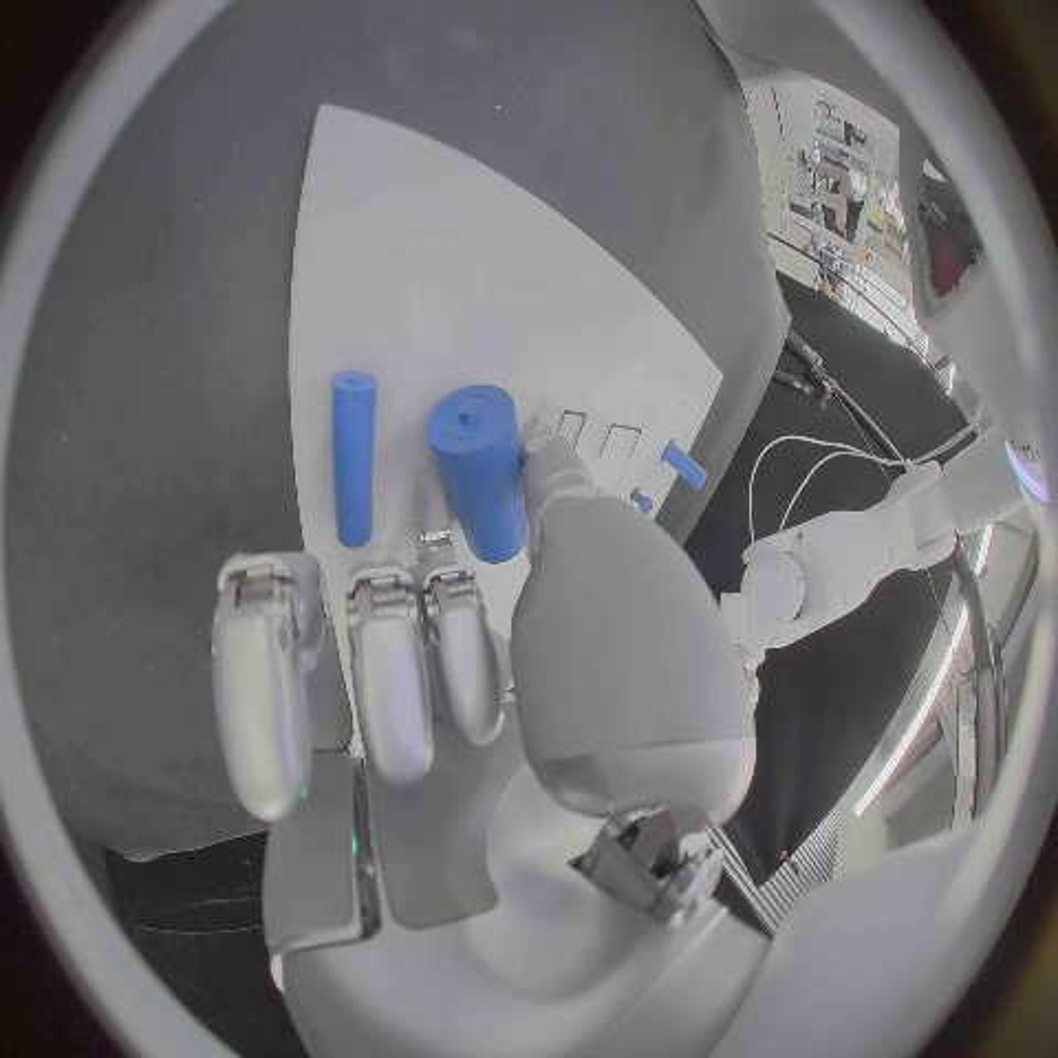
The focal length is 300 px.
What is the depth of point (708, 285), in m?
0.183
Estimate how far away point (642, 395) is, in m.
0.195
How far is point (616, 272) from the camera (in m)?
0.126
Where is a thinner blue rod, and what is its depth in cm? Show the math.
Location: (351, 452)
Edges: (353, 373), (353, 545)
Size in pixels = 545 − 373 = 172 px
Physical size ≈ 4.9 cm
Depth = focal length × physical size / size in pixels = 300 × 4.9 / 172 = 8.5 cm
